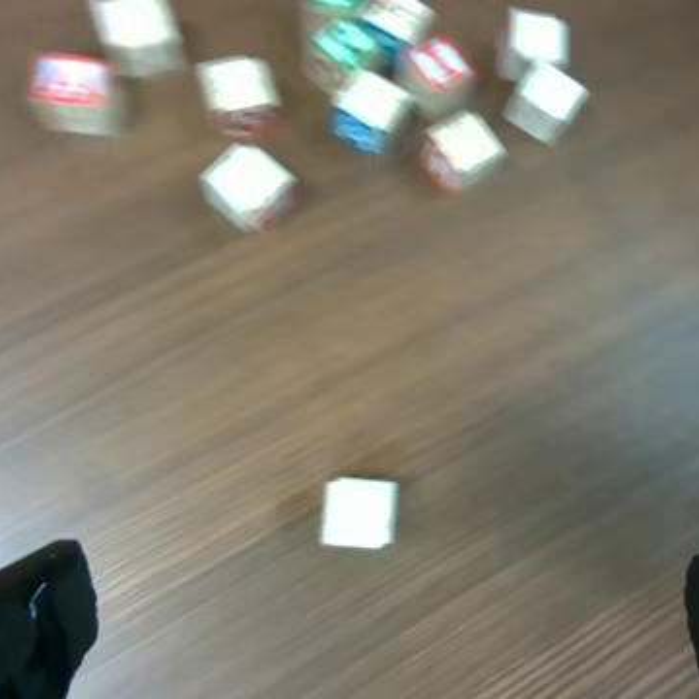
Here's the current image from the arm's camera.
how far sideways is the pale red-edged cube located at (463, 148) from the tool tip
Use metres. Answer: Around 0.036 metres to the right.
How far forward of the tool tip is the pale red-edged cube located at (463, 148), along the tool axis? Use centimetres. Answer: 30.6 centimetres in the pointing direction.
